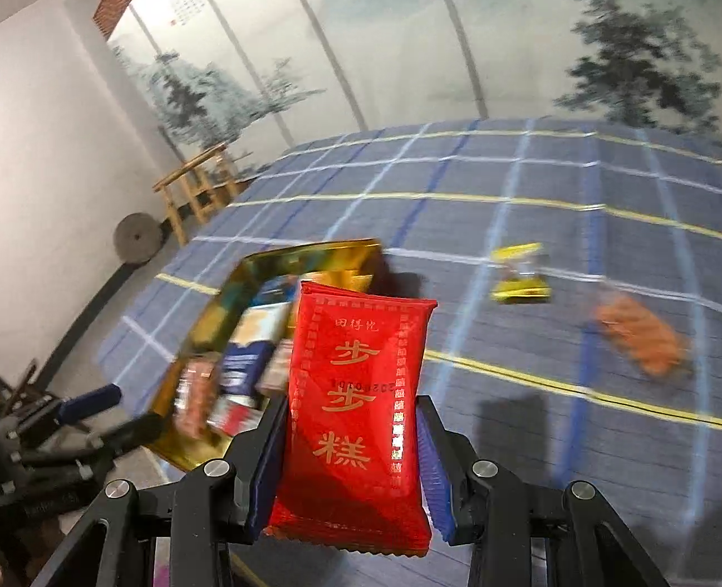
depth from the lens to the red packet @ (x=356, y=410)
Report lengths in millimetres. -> Maybe 113 millimetres.
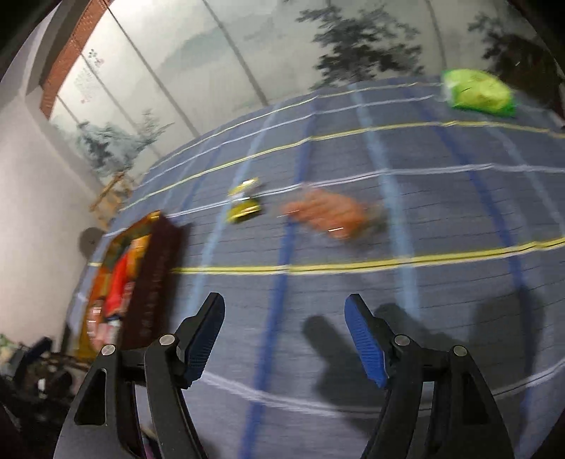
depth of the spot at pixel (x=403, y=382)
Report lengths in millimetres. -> Maybe 50 millimetres.
